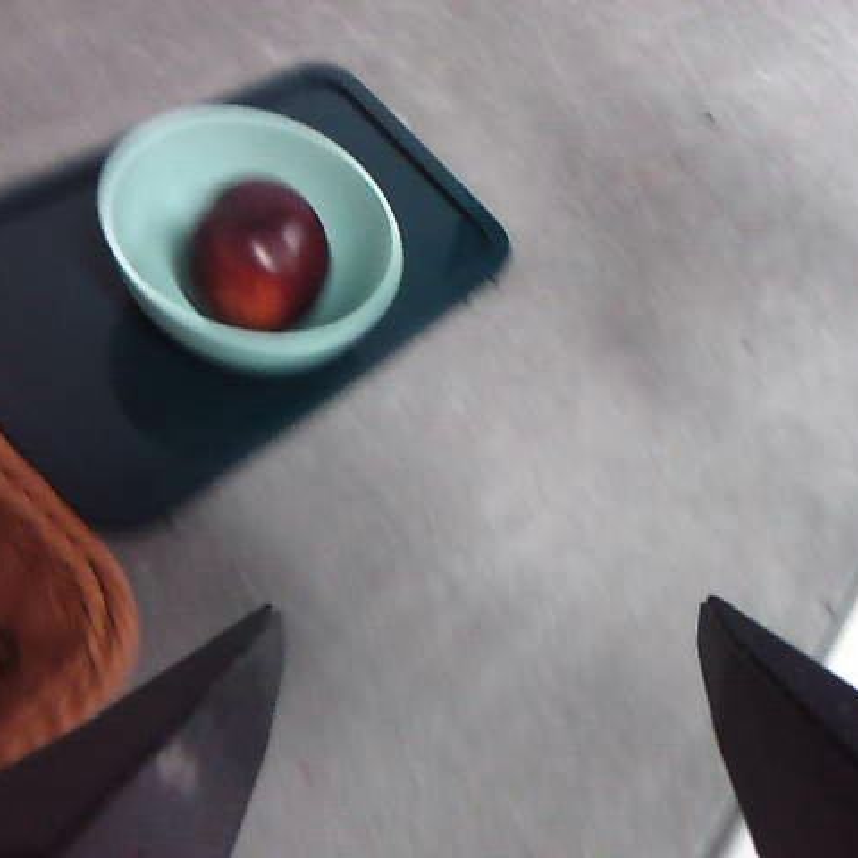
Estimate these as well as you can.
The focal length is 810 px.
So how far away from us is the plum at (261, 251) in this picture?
13.6 inches.

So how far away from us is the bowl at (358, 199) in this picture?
15.2 inches.

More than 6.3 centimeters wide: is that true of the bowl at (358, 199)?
Yep.

